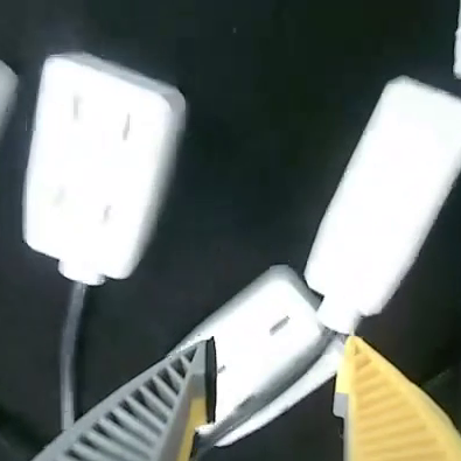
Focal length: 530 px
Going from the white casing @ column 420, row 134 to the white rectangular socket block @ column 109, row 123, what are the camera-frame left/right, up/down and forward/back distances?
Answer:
left by 7.5 centimetres, up by 0.7 centimetres and forward by 1.5 centimetres
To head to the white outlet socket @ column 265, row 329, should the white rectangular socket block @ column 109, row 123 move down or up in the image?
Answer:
down
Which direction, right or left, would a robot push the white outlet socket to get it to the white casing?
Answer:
right
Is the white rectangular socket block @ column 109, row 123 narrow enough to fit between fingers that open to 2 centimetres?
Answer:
nope
